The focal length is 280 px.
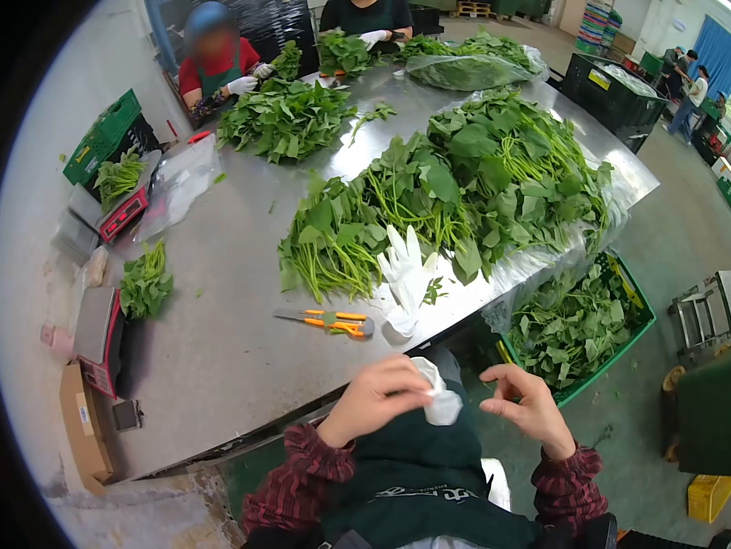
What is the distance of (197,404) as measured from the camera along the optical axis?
0.50 meters

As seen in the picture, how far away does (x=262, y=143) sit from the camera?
821mm

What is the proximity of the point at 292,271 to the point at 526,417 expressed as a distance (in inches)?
19.99

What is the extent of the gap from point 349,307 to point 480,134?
43.5cm

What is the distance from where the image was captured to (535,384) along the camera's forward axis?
257 millimetres

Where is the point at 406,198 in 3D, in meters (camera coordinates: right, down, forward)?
(0.079, -0.154, 0.547)

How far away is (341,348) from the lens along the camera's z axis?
51.2cm

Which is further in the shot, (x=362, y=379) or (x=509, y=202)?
(x=509, y=202)

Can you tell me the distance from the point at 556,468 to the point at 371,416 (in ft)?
0.83

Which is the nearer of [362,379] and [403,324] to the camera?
[362,379]

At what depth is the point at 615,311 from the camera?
0.66 meters

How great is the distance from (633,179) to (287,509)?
1228 millimetres

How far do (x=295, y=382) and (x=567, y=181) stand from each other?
0.68 m

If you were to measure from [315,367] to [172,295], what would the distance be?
1.615 ft

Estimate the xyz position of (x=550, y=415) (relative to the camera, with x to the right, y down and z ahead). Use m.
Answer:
(0.208, 0.166, 0.242)

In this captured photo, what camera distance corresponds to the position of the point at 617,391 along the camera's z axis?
3.204ft

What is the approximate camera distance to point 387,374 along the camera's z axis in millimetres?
279

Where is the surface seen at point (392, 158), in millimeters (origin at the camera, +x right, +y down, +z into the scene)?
(51, -256, 579)

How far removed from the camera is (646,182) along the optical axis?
0.59 m

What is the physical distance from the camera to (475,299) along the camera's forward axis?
0.52m
